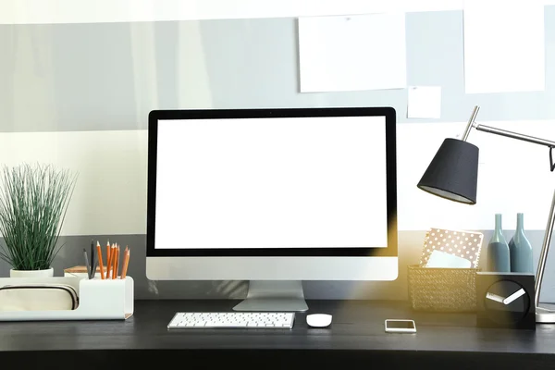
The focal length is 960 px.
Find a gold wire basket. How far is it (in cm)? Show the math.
Location: (442, 289)
Edge pixels: (409, 286), (475, 291)
Apparent size = √((475 − 409)² + (291 − 286)²) = 66 px
True size ≈ 16.6 cm
Distance = focal length × true size / apparent size = 960 × 16.6 / 66 = 241.5 cm
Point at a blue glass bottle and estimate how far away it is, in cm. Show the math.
Location: (521, 249)
Edge pixels: (518, 214), (524, 272)
Apparent size = √((524 − 518)² + (272 − 214)²) = 58 px
True size ≈ 15.3 cm
Distance = focal length × true size / apparent size = 960 × 15.3 / 58 = 253.2 cm
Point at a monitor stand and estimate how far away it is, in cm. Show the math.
Location: (274, 296)
Edge pixels: (233, 307), (303, 295)
Apparent size = √((303 − 233)² + (307 − 295)²) = 71 px
True size ≈ 18.5 cm
Distance = focal length × true size / apparent size = 960 × 18.5 / 71 = 250.1 cm
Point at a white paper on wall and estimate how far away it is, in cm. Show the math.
Location: (352, 53)
Edge pixels: (300, 55), (405, 49)
Apparent size = √((405 − 300)² + (55 − 49)²) = 105 px
True size ≈ 29.5 cm
Distance = focal length × true size / apparent size = 960 × 29.5 / 105 = 269.7 cm
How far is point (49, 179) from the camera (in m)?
2.690
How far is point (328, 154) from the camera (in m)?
2.433
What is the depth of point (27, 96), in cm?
273.7
